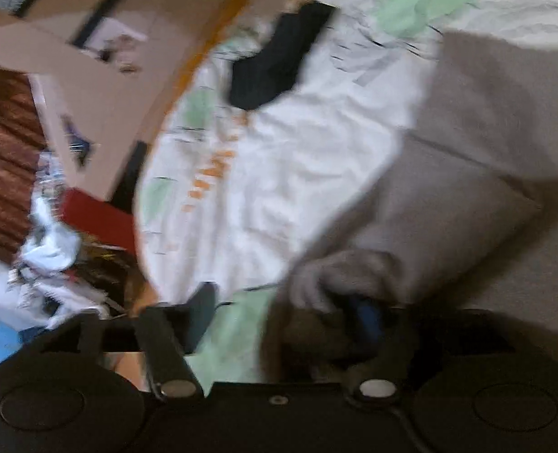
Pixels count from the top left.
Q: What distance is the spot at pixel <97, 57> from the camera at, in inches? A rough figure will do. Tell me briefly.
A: Depth: 35 inches.
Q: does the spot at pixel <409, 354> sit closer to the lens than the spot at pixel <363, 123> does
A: Yes.
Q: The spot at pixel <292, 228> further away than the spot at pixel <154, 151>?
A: No.
